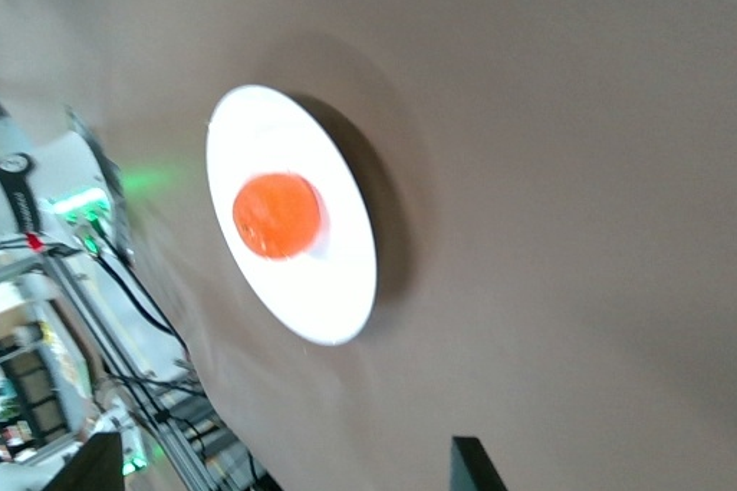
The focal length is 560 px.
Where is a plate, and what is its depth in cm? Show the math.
Location: (319, 290)
Opposite edges: (231, 93), (353, 337)
Apparent span = √((353 - 231)² + (337 - 93)²) = 273 px
True span ≈ 21.8 cm
Depth = focal length × true span / apparent span = 560 × 21.8 / 273 = 44.7 cm
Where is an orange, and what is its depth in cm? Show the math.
Location: (275, 208)
Opposite edges: (264, 174), (291, 256)
Apparent span = √((291 - 264)² + (256 - 174)²) = 86 px
True span ≈ 7.0 cm
Depth = focal length × true span / apparent span = 560 × 7.0 / 86 = 45.6 cm
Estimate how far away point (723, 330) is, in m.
0.260
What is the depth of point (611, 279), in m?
0.294
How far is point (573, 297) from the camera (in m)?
0.316
